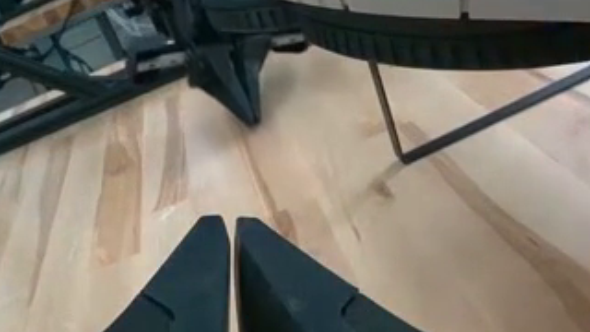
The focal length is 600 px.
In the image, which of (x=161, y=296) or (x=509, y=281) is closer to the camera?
(x=161, y=296)

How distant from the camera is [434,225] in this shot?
36.5 centimetres

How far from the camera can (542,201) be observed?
355mm

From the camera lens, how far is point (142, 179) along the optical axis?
0.533 m

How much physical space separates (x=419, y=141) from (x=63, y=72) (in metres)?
0.459

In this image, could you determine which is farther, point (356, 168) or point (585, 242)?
point (356, 168)

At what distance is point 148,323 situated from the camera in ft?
0.217

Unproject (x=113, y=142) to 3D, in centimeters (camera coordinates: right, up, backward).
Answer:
(-19.6, 2.5, -62.6)

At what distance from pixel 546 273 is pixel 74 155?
19.21 inches

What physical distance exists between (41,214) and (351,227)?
31.1 cm

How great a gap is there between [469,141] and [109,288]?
0.264 meters

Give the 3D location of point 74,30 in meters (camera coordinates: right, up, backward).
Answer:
(-0.644, 0.398, -1.663)

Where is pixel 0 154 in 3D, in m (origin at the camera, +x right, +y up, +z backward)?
(-0.379, 0.015, -0.723)

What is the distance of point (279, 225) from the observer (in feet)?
1.343

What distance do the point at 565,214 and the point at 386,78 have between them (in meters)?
0.233

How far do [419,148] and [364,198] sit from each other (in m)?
0.058

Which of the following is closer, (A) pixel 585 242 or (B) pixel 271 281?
(B) pixel 271 281

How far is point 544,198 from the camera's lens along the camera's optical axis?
357 millimetres

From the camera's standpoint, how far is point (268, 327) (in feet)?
0.269

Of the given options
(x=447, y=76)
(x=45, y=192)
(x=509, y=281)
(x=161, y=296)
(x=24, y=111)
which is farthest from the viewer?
(x=24, y=111)

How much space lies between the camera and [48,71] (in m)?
0.689

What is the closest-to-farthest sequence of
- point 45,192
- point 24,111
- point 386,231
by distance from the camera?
point 386,231 < point 45,192 < point 24,111

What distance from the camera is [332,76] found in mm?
583
